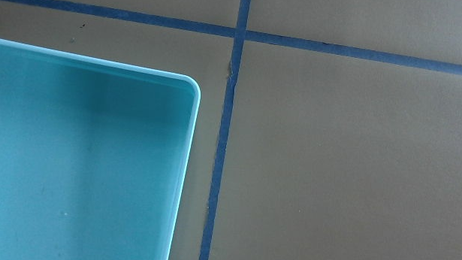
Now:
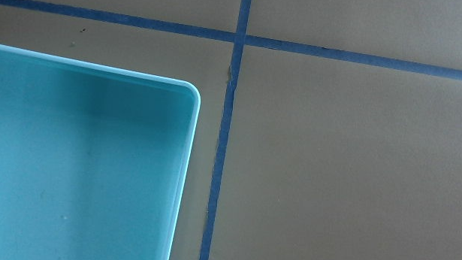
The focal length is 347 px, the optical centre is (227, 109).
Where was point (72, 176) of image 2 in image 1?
[72, 172]
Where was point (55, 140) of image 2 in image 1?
[55, 135]
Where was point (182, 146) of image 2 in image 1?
[182, 142]
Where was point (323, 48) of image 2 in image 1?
[323, 43]
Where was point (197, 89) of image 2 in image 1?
[197, 83]
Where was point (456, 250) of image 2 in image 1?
[457, 246]
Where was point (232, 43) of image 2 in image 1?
[232, 39]
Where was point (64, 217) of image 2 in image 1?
[65, 213]
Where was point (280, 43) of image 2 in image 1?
[280, 38]
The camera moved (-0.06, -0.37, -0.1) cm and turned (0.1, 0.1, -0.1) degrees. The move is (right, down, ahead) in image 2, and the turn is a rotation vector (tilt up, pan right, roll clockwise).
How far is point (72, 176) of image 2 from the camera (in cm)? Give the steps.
Same point in image 1: (72, 172)
Lens distortion: small
With the camera's turn undone = (72, 172) rotated by (-0.1, -0.1, 0.1) degrees = (71, 172)
Parallax in y = 172 - 176 = -4 px, too small to triangulate
Estimated depth ≈ 36.2 cm
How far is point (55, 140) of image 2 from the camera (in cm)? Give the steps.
Same point in image 1: (55, 135)
Lens distortion: small
With the camera's turn undone = (55, 135) rotated by (-0.1, -0.1, 0.1) degrees = (54, 135)
Parallax in y = 135 - 140 = -5 px, too small to triangulate
Estimated depth ≈ 36.0 cm
